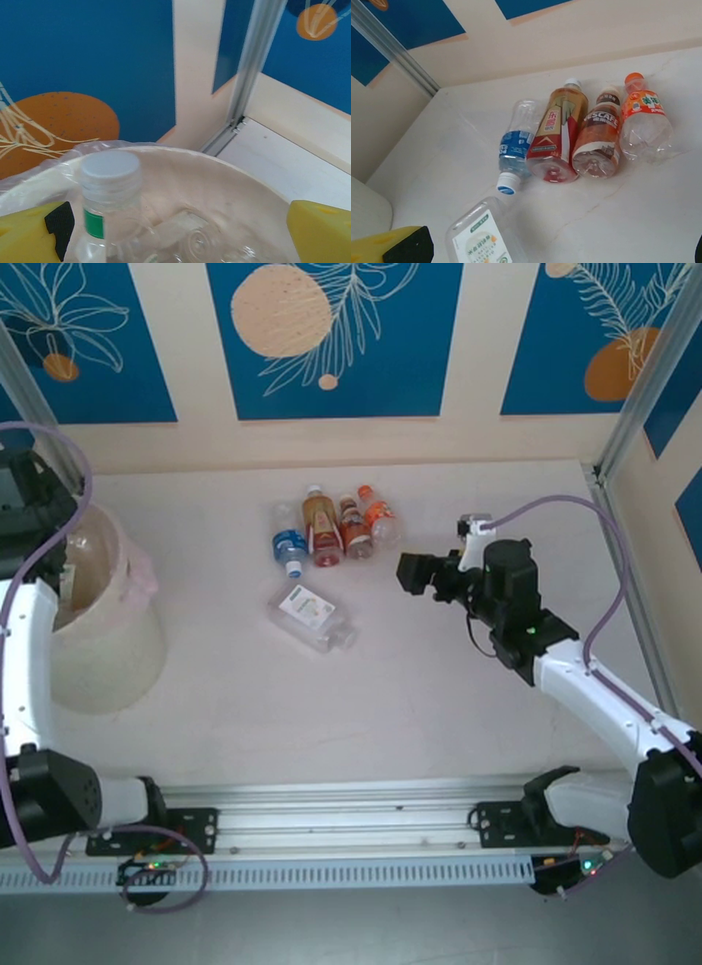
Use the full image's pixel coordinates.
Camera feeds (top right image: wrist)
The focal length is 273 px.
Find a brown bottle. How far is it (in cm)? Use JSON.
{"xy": [598, 139], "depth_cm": 33.0}
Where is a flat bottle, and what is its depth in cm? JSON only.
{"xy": [488, 255], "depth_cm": 30.5}
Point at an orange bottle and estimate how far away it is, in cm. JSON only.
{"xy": [644, 120], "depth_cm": 32.4}
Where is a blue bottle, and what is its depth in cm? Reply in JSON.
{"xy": [514, 144], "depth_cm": 39.4}
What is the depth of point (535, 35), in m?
0.55
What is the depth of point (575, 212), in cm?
35.1
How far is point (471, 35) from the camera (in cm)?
61.0
